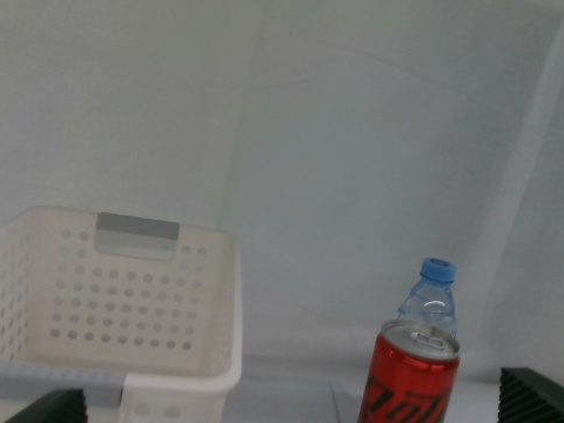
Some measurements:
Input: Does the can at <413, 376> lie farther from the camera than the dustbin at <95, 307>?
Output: nope
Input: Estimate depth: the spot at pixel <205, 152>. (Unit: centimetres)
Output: 51.4
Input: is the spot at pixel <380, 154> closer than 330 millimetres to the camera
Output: nope
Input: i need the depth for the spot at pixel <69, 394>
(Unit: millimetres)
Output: 101
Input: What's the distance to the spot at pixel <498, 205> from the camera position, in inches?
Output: 21.6
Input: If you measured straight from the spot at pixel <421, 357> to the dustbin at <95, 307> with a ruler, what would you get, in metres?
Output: 0.300
